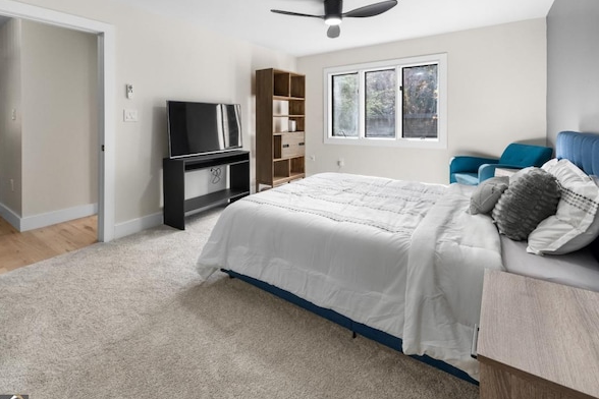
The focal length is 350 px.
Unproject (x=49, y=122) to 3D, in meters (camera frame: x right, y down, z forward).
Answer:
(-2.86, -0.88, 3.94)

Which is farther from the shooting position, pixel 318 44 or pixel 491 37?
pixel 318 44

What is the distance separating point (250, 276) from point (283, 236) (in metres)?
0.40

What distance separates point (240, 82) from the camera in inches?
198

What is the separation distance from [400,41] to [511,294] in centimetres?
479

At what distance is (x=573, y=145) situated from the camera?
85.8 inches

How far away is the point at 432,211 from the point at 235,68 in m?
3.73

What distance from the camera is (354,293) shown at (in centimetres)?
183

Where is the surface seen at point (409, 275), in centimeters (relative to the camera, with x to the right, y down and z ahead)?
(50, 35, 163)

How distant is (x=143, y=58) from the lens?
12.0ft

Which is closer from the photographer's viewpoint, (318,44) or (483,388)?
(483,388)

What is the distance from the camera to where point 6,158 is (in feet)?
13.3

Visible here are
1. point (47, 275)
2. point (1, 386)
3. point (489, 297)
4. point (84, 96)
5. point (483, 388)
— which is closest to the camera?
point (483, 388)

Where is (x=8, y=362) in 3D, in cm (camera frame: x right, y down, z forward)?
(-141, 79, 166)

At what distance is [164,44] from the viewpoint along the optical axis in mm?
3867

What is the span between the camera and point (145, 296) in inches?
93.4

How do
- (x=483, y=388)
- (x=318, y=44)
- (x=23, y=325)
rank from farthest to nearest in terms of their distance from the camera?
(x=318, y=44) > (x=23, y=325) > (x=483, y=388)

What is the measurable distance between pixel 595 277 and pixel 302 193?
1.84m

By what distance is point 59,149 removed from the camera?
13.3 ft

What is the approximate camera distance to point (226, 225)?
7.95 ft

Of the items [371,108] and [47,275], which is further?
[371,108]

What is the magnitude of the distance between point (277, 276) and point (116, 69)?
272cm

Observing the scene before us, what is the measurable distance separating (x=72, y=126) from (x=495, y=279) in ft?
15.3
